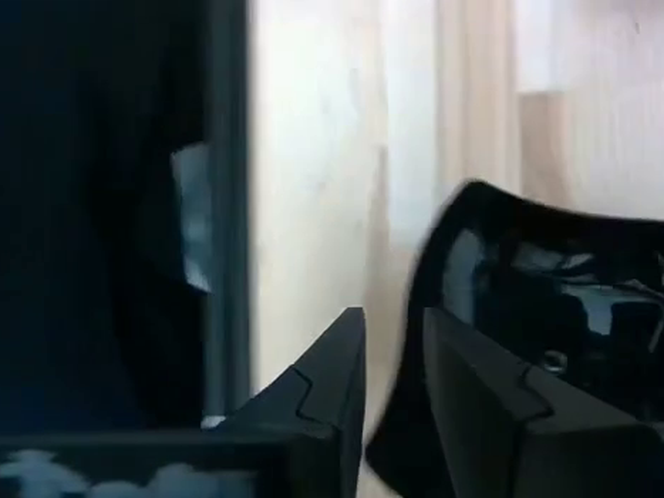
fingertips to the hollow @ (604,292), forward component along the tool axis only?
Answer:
0.019 meters.
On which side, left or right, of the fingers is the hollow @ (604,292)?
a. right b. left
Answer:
a
